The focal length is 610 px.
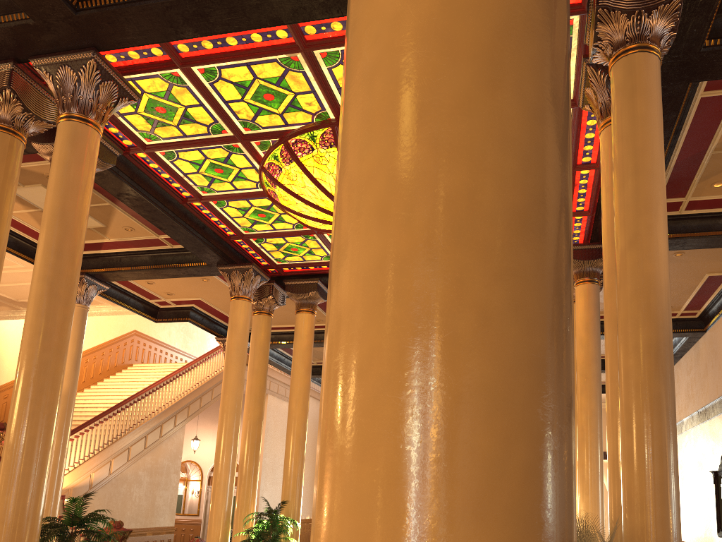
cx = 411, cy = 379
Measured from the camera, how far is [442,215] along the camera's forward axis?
736 millimetres

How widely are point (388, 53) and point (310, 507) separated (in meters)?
25.7

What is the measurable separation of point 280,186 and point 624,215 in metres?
4.70

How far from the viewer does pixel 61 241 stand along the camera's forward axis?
5207mm

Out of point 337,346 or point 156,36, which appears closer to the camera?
point 337,346

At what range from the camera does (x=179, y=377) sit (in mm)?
16166

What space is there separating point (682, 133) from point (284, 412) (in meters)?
18.3

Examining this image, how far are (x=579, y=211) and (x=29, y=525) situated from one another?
24.3 feet

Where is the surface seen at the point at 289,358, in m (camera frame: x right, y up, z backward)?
(-3.53, 0.63, -18.02)

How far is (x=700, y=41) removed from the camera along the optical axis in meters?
5.05

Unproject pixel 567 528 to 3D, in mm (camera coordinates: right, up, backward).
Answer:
(194, -179, -740)

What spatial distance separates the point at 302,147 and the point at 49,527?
15.2 ft

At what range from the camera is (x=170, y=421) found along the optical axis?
621 inches

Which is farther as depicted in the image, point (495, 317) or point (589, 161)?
point (589, 161)

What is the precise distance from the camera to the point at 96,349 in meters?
18.5

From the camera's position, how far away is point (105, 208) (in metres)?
8.96

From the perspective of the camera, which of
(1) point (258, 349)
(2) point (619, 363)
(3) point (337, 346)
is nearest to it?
(3) point (337, 346)

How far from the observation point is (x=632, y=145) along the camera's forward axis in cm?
429

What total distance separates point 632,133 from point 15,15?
505cm

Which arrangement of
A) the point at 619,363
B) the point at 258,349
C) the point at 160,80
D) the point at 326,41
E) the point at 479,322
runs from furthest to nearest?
the point at 258,349
the point at 160,80
the point at 326,41
the point at 619,363
the point at 479,322

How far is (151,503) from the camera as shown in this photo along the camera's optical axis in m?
15.1

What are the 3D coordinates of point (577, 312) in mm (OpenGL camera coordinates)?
(2461, 992, -9041)
